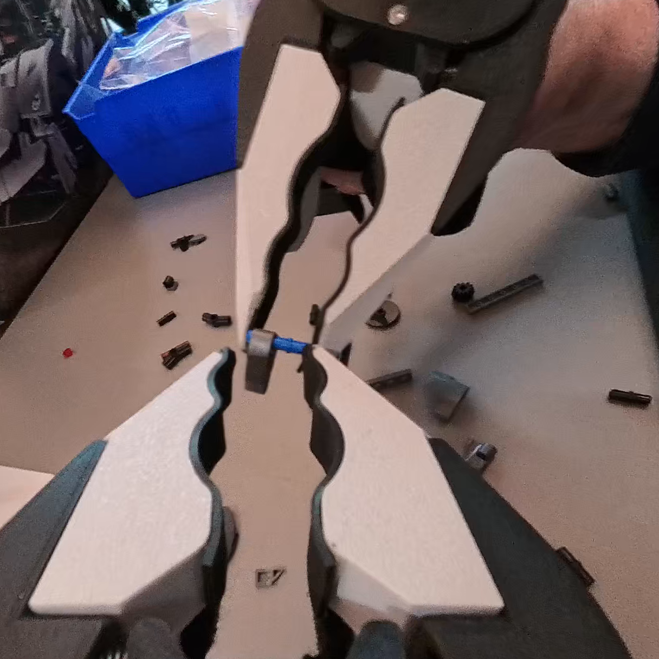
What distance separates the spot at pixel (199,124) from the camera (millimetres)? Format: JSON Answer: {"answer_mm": 443}
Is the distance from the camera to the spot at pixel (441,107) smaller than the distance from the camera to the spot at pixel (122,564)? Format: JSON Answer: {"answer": false}
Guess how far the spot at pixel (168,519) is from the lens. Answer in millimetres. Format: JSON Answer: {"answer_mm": 68}
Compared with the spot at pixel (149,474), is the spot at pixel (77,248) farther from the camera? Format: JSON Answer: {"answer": true}
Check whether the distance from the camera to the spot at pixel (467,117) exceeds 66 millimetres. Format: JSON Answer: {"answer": true}
